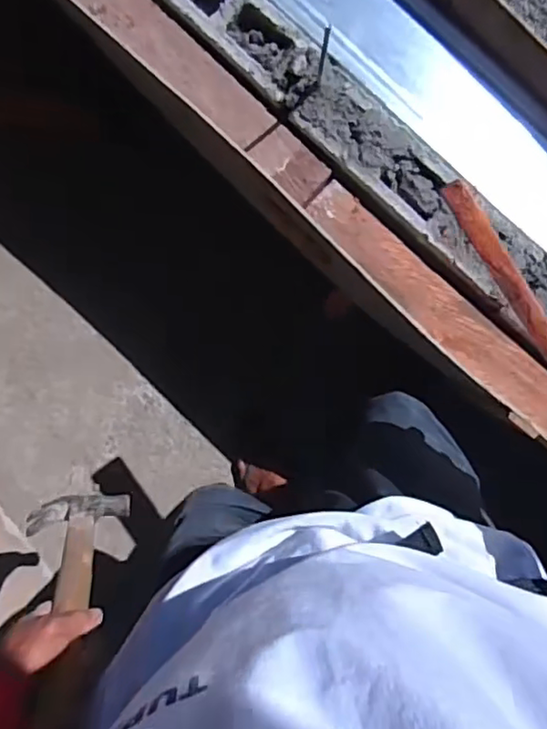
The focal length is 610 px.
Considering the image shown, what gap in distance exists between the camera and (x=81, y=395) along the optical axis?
4.023 feet

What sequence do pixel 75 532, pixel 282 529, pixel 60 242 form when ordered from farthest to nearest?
pixel 60 242 → pixel 75 532 → pixel 282 529

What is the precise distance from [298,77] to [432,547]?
24.47 inches

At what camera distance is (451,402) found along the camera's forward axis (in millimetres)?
1063

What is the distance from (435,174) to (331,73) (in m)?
0.197

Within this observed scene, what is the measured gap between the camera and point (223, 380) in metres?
1.260

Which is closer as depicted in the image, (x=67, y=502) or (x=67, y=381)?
(x=67, y=502)

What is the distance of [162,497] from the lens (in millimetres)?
1245

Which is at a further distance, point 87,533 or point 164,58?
point 164,58

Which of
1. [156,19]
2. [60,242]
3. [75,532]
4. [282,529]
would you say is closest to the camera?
[282,529]

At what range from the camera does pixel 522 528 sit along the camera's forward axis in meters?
1.003

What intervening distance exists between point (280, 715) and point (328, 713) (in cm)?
1.8

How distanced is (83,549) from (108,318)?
62.7 centimetres

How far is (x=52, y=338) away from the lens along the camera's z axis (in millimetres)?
1205

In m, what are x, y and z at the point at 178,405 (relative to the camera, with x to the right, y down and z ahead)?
(-0.195, 0.080, 1.264)

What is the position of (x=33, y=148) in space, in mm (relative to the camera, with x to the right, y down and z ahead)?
(-449, -406, 1101)

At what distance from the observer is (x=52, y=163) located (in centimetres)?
111.5

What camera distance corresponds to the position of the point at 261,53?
801 millimetres

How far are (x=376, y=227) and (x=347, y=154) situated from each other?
0.108m

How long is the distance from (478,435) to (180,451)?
56.9cm

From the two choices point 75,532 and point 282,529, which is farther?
point 75,532

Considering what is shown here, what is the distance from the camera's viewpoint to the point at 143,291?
48.34 inches

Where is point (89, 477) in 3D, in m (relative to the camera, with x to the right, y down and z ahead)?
(-0.366, 0.219, 1.242)
